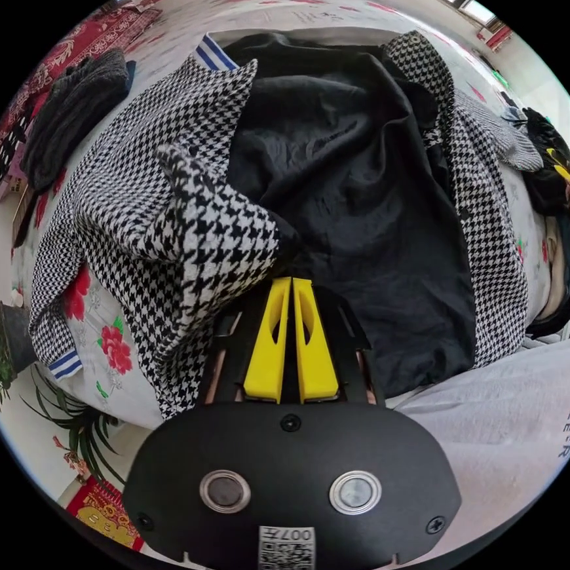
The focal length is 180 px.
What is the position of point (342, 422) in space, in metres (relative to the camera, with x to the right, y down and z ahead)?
(0.017, 0.043, 0.046)

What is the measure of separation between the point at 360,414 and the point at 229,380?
0.161ft

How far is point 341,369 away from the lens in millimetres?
68

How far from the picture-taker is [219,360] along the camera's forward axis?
7.3cm

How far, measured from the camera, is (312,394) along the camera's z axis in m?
0.062

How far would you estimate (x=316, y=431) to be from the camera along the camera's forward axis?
0.044 metres

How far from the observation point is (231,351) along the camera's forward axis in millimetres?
76

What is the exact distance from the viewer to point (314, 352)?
0.076 metres

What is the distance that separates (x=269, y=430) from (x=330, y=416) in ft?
0.063

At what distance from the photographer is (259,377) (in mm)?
67

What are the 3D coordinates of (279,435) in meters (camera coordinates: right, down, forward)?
(-0.002, 0.044, 0.044)

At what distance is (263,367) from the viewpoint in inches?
2.77

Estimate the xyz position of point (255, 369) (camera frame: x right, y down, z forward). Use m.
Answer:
(-0.012, 0.034, 0.069)

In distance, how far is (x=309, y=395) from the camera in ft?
0.203
